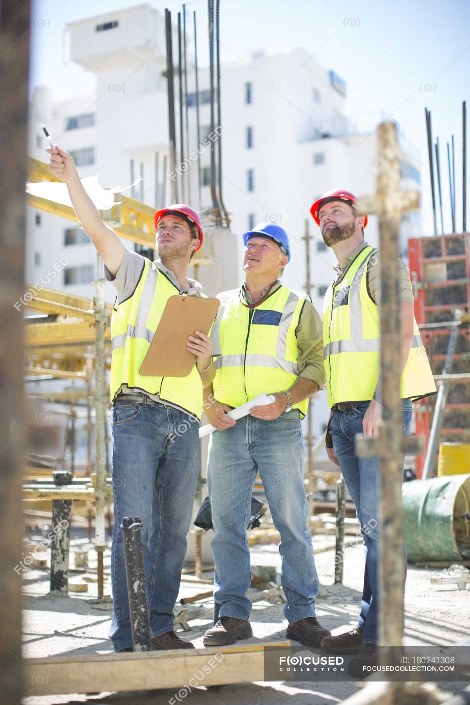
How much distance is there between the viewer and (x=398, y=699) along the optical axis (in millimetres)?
1678

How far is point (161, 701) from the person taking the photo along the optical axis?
9.33 ft

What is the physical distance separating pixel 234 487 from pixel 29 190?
7.08ft

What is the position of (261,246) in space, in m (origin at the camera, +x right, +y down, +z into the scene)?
(0.16, -0.65, 4.18)

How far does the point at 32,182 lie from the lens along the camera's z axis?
16.3 feet

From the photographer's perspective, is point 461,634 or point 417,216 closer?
point 461,634

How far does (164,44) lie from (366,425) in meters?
41.5

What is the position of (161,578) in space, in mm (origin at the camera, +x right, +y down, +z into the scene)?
(-376, 1158, 3527)

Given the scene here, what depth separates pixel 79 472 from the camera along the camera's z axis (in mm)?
18750

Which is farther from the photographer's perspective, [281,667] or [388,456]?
[281,667]

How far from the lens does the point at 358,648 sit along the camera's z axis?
3377 millimetres

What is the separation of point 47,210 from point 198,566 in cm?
339

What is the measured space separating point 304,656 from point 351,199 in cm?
244

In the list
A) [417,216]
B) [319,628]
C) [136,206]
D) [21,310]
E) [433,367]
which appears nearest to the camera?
[21,310]

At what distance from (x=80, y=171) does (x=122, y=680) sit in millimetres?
40479

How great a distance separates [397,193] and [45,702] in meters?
2.44

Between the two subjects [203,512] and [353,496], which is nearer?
[353,496]

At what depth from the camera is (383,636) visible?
67.6 inches

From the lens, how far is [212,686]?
3.05 m

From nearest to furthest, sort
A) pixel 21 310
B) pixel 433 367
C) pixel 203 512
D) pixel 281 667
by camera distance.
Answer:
1. pixel 21 310
2. pixel 281 667
3. pixel 203 512
4. pixel 433 367

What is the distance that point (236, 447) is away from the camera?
399cm

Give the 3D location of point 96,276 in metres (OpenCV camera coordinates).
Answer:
(-1.23, -0.68, 6.15)

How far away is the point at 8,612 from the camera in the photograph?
4.90 feet
